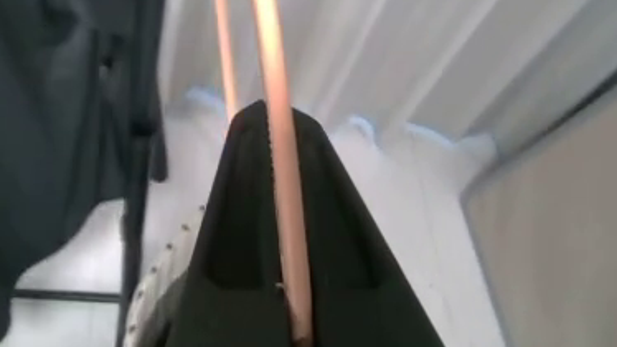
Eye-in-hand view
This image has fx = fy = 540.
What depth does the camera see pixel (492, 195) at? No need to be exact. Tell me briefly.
Pixel (492, 195) has a depth from the camera of 148 cm.
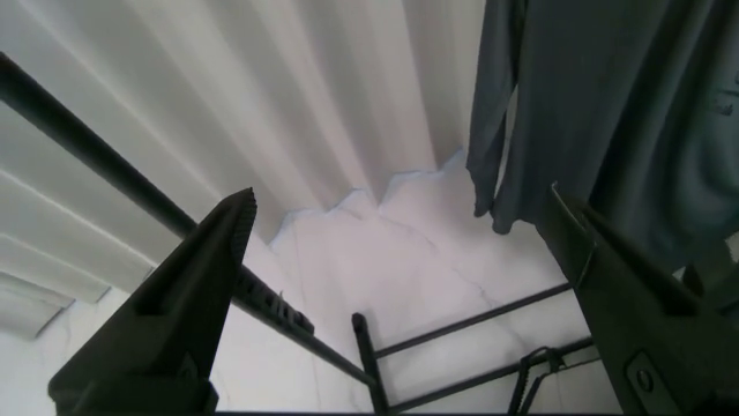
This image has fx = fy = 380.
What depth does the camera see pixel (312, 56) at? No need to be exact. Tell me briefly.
Pixel (312, 56) has a depth from the camera of 89 cm.
